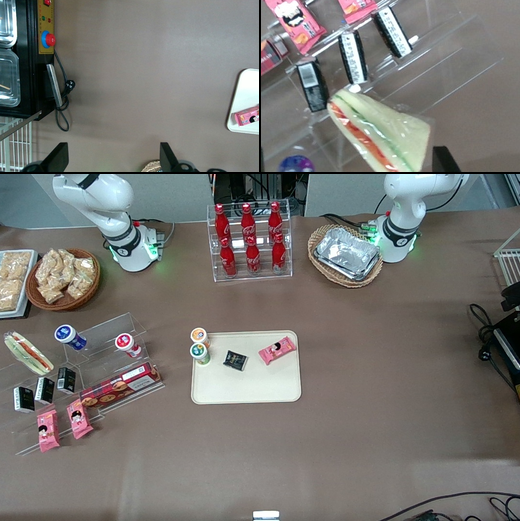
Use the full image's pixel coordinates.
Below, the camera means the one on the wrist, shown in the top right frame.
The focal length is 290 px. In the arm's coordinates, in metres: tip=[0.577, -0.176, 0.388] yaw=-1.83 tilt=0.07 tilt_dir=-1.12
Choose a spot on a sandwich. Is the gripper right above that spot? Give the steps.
Sandwich: pixel (380, 144)
Going straight down, the gripper lands at: (353, 73)
Gap right in the picture ≈ 0.030 m
Gap up in the picture ≈ -0.071 m
Picture right, in the arm's axes = (cos(yaw), sin(yaw)) = (cos(-1.83), sin(-1.83)) = (-0.256, -0.967)
Picture up, in the arm's axes = (-sin(yaw), cos(yaw)) = (0.967, -0.256)
Move = gap right × picture right + gap up × picture up = 0.030 × (-0.256, -0.967) + (-0.071) × (0.967, -0.256) = (-0.076, -0.011) m
Goal = tip + move = (0.577, -0.176) + (-0.076, -0.011) = (0.501, -0.187) m
Distance to move = √((-0.076)² + (-0.011)²) = 0.077 m
Lined up (within 0.02 m)? 0.077 ≥ 0.02, so no
